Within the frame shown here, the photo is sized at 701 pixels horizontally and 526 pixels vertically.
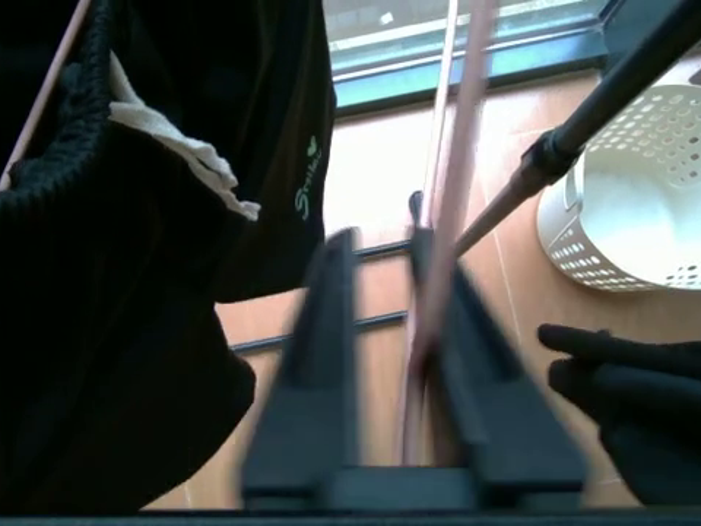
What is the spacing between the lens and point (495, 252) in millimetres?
1146

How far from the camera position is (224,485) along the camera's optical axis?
1087 millimetres

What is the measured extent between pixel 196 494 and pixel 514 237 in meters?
0.963

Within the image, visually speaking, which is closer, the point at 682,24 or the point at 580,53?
the point at 682,24

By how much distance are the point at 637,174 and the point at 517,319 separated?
1.451ft

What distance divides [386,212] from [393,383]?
40.9 centimetres

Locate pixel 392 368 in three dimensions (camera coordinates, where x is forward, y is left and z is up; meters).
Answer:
(1.114, -0.096, -0.246)

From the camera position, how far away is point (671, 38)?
20.7 centimetres

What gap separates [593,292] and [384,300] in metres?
0.488

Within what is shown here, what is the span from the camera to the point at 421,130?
1213 mm

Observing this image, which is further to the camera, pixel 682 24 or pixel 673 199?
pixel 673 199

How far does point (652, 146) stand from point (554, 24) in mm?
391

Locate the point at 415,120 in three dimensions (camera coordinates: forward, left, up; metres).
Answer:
(1.221, -0.165, 0.364)

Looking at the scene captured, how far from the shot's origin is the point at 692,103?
34.82 inches

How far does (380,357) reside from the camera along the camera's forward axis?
44.19 inches

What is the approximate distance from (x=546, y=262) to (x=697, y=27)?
997 millimetres

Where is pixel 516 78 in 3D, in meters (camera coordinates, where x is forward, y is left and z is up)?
(1.194, -0.414, 0.463)

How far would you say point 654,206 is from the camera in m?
1.116

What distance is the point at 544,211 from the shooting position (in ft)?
3.530

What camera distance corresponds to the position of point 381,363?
1.120m
